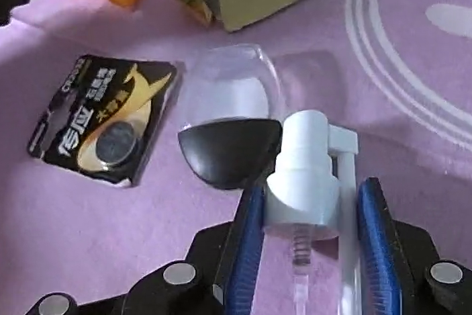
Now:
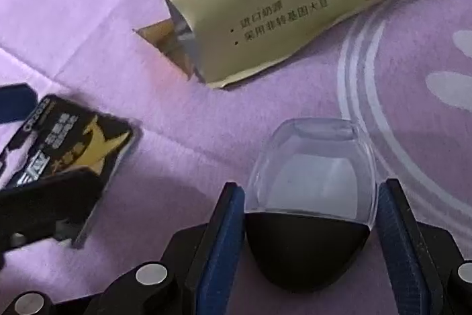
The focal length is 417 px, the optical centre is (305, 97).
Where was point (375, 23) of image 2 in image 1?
out of view
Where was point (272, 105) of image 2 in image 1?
[289, 42]
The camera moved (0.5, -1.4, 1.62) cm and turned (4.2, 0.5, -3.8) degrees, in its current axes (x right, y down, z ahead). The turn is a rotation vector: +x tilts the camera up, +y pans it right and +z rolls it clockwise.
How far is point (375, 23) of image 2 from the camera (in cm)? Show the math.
Same point in image 1: out of view, so can't triangulate
Estimated depth ~ 17.7 cm
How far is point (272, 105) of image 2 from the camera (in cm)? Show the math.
Same point in image 1: (289, 42)
Lens distortion: small
Without the rotation = (289, 42) rotated by (-4.2, -0.5, 3.8) degrees = (288, 72)
Disparity in y = 72 - 105 = -33 px
Pixels from centre = 72 - 97 = -25 px
Depth = (focal length * move down - pixels from centre * move ahead) / disparity = (417 * (-1.4) - (-25) * 1.62) / (-33) = (-583.8 - (-40.5)) / (-33) = -543.3 / (-33) = 16.5 cm
